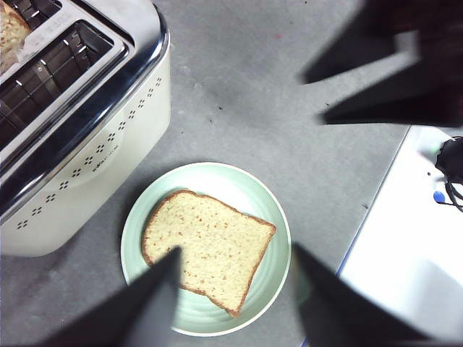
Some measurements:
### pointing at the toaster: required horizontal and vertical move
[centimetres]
left by 11.5 and up by 4.3

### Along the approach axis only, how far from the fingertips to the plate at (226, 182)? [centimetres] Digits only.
29.8

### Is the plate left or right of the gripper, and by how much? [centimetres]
left by 1.6

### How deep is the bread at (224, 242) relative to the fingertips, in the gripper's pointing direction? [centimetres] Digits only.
23.2

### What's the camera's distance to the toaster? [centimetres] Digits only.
24.9

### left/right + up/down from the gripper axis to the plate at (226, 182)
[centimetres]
left by 1.6 and down by 9.2

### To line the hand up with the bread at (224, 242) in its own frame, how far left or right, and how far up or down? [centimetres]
left by 1.6 and down by 14.2

